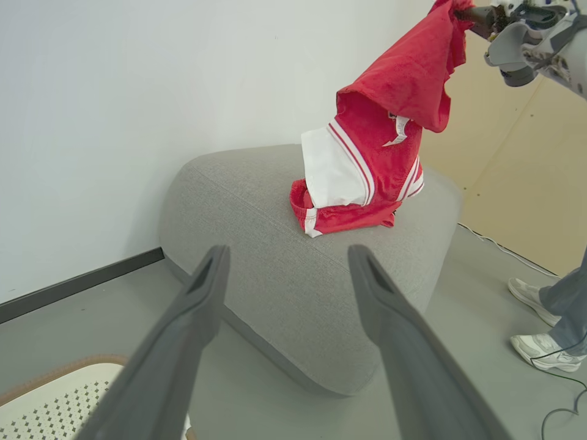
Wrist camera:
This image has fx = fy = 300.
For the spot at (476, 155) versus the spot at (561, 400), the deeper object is the spot at (476, 155).
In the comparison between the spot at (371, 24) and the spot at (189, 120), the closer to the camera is the spot at (189, 120).
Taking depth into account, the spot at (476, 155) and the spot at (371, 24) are 91.0 centimeters apart.
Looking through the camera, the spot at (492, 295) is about 114.2 centimeters away.
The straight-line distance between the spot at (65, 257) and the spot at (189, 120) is 36.1 centimeters.
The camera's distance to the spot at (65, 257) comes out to 56.4 centimeters.
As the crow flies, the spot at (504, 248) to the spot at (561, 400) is 89.9 centimeters.
